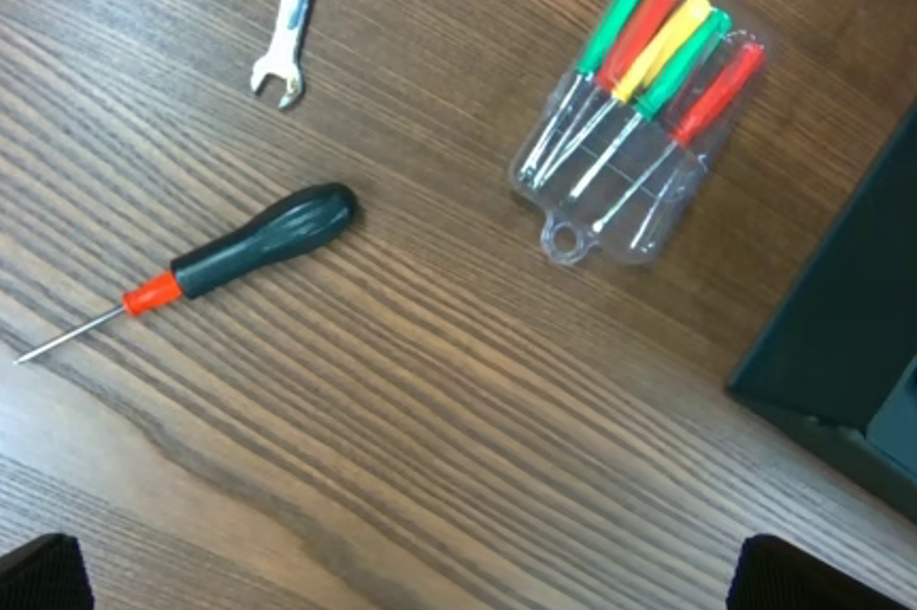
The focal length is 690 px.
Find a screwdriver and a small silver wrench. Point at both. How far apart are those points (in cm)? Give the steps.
Screwdriver: at (309, 217), depth: about 26.5 cm
Small silver wrench: at (279, 64), depth: about 27.1 cm
Offset in the image plane: about 6.3 cm
Depth offset = 27.1 - 26.5 = 0.6 cm
Total distance = sqrt(offset in the image plane^2 + depth offset^2) = sqrt(6.3^2 + 0.6^2) = 6.3 cm
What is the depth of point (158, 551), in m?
0.291
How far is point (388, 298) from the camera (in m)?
0.291
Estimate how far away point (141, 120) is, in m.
0.271
